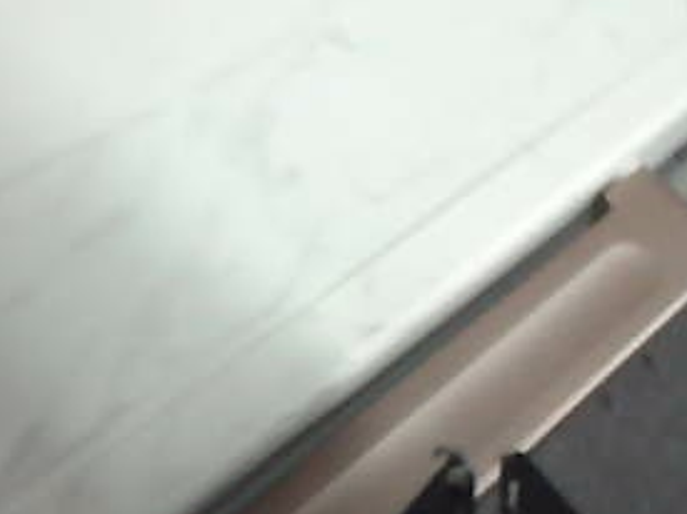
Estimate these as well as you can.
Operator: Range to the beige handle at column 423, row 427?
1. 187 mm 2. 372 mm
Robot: 1
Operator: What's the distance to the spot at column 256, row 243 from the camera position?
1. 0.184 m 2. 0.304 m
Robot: 1
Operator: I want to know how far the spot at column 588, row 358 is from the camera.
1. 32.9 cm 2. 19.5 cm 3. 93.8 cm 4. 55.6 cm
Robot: 2
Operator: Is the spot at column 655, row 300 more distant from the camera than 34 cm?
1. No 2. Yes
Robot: 1
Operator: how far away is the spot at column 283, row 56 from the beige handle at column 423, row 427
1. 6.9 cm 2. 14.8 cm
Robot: 1
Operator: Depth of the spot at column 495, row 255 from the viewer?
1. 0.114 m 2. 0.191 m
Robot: 2
